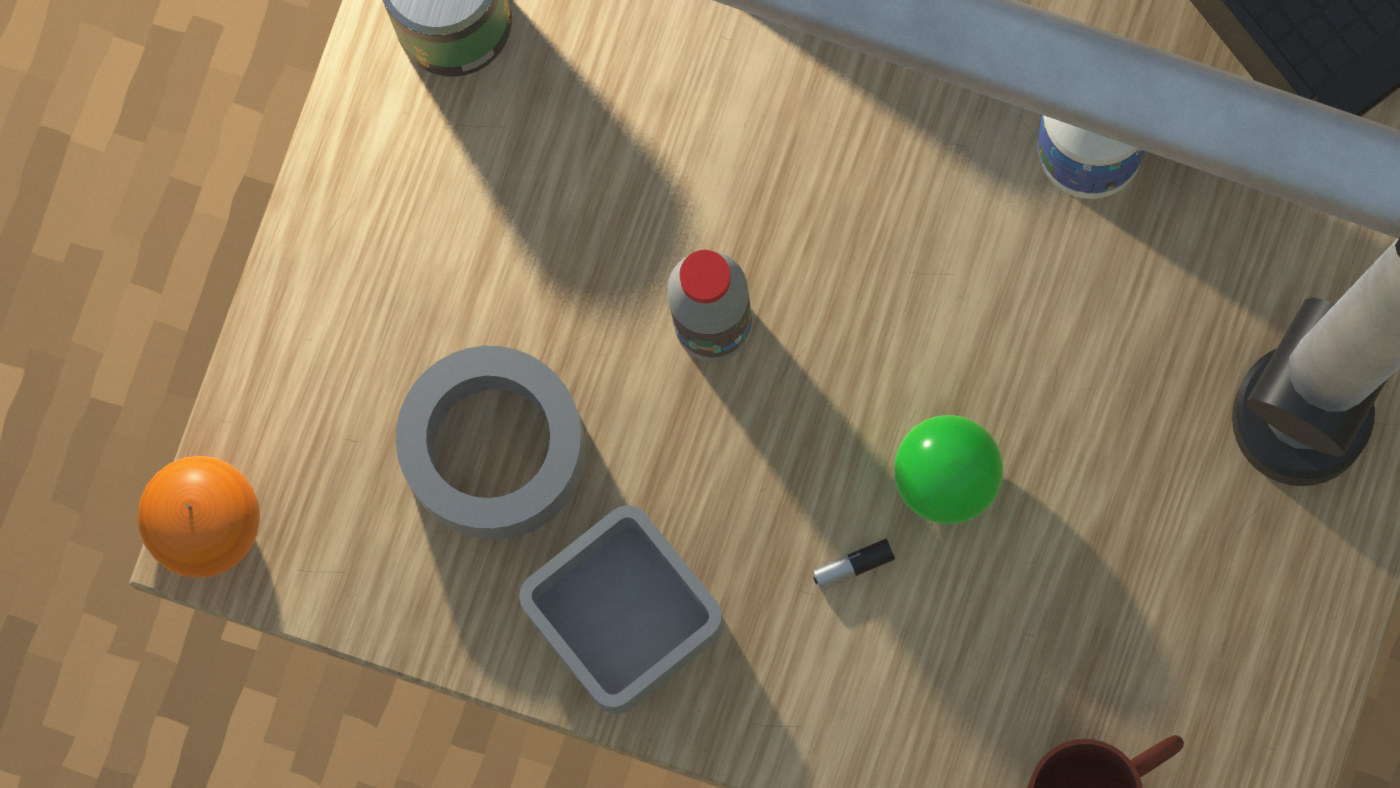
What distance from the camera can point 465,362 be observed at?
2.682 m

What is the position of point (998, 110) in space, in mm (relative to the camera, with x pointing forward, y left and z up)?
(2747, -188, 178)

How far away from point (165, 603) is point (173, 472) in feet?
2.500

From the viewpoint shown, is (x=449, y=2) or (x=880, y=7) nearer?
(x=880, y=7)

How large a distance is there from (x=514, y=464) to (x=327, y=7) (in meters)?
0.870

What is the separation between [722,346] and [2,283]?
0.967m

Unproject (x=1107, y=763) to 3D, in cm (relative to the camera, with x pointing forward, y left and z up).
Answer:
(266.3, -24.8, -22.5)

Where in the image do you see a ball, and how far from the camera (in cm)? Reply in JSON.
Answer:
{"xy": [948, 469], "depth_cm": 264.1}

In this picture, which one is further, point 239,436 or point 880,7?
point 239,436

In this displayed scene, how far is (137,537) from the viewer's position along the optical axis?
134.73 inches

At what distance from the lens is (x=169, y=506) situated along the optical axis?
2654 mm

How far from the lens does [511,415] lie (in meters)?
2.724

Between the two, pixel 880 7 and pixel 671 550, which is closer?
pixel 880 7

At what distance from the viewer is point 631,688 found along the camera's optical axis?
2648mm

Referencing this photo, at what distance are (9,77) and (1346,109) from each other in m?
1.226

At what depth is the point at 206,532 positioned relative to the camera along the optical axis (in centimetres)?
265.1

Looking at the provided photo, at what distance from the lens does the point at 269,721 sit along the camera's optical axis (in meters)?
3.393

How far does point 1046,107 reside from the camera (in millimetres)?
2123
